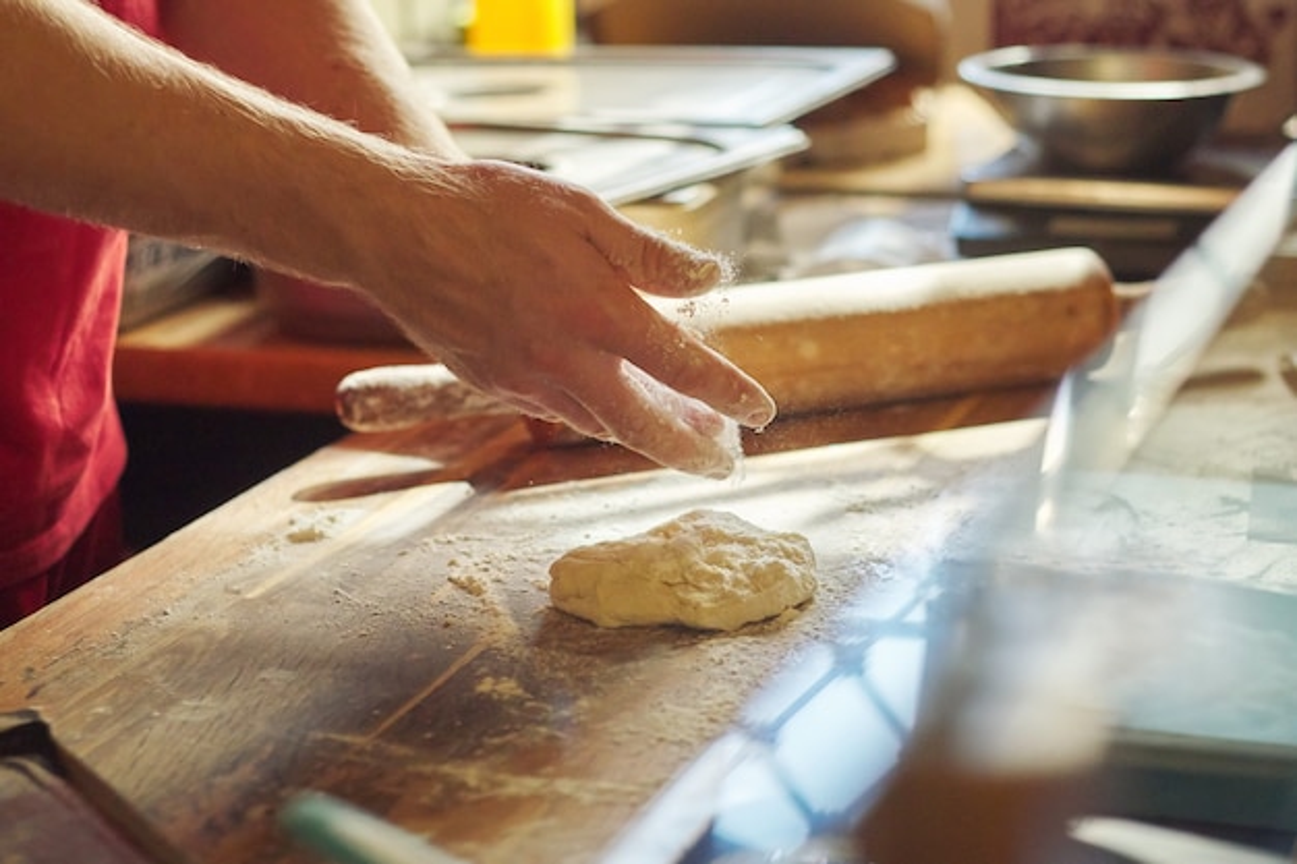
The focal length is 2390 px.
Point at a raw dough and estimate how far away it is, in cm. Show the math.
Position in the image: (686, 574)
Edge pixels: (550, 585), (813, 566)
Apparent span = √((813 − 550)² + (585 − 566)²) = 264 px
Real span ≈ 11.3 cm
Depth = focal length × real span ÷ apparent span = 2390 × 11.3 ÷ 264 = 102.3 cm
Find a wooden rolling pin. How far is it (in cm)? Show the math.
Position in the image: (846, 336)
Edge pixels: (342, 398), (1113, 305)
Apparent span = √((1113 − 342)² + (398 − 305)²) = 777 px
Real span ≈ 40.7 cm
Depth = focal length × real span ÷ apparent span = 2390 × 40.7 ÷ 777 = 125.2 cm
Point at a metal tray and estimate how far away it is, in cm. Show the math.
Position in the image: (647, 83)
Edge pixels: (423, 88), (891, 67)
Apparent span = √((891 − 423)² + (88 − 67)²) = 468 px
Real span ≈ 34.0 cm
Depth = focal length × real span ÷ apparent span = 2390 × 34.0 ÷ 468 = 173.6 cm
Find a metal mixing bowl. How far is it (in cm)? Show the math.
Position in the image: (1111, 102)
Edge pixels: (960, 75), (1260, 83)
Apparent span = √((1260 − 960)² + (83 − 75)²) = 300 px
Real span ≈ 20.1 cm
Depth = focal length × real span ÷ apparent span = 2390 × 20.1 ÷ 300 = 160.1 cm
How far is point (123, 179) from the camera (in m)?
0.91
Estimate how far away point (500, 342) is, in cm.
96.5
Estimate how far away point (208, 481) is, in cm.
145.2
